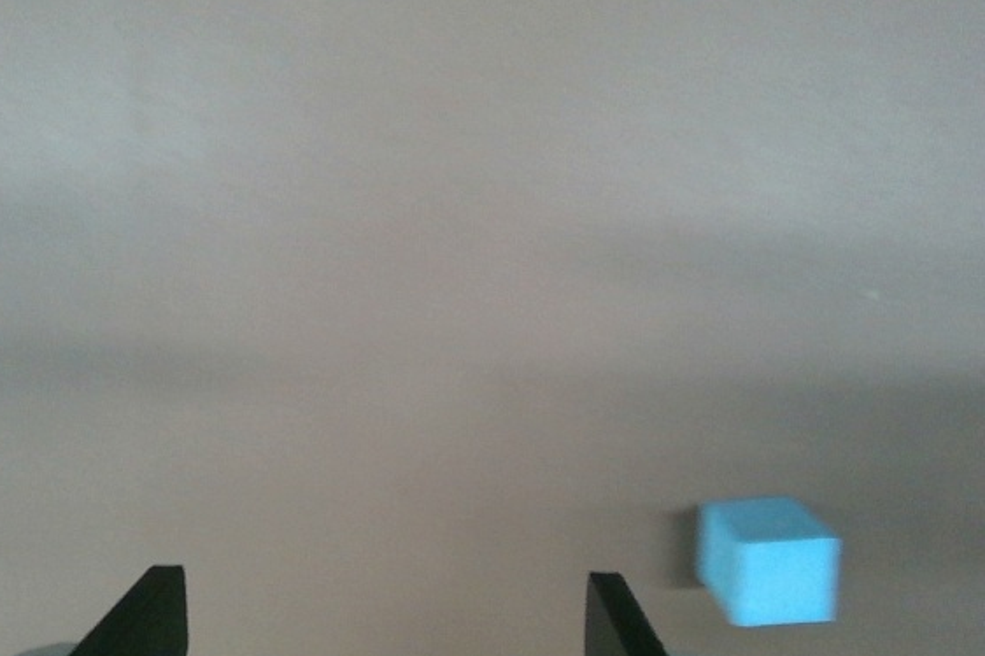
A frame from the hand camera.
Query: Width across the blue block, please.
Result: Somewhere near 8.5 cm.
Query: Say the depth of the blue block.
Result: The camera is 41.5 cm from the blue block.
